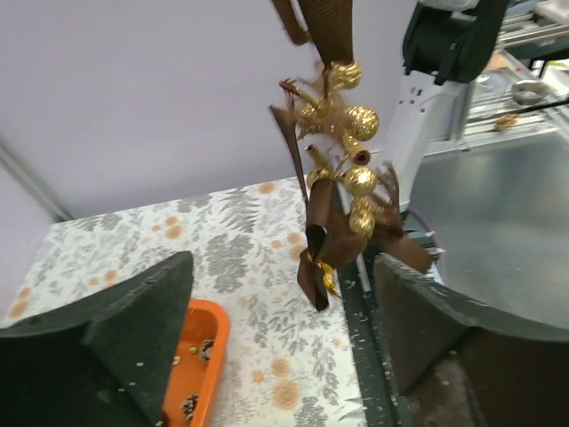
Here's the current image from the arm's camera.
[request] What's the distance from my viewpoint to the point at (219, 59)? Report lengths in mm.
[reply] 665mm
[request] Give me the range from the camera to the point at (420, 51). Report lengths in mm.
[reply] 424mm
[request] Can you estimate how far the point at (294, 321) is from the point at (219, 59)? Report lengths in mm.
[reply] 509mm
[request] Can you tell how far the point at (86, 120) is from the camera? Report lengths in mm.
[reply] 738mm
